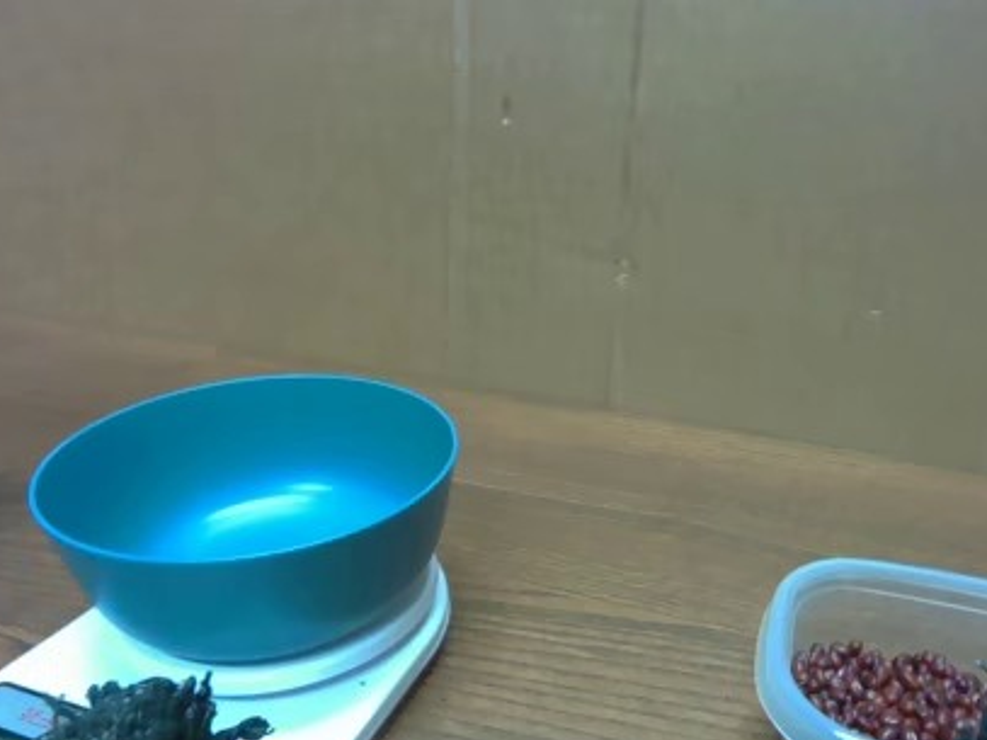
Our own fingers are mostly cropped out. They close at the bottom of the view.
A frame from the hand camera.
left/right shift for the white scale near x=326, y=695 - left: 11.1 centimetres
remaining stroke from the jaw tips to the deep round teal-blue bowl near x=241, y=508 - 27.6 centimetres
fingertips to the white scale along approach axis - 17.3 centimetres
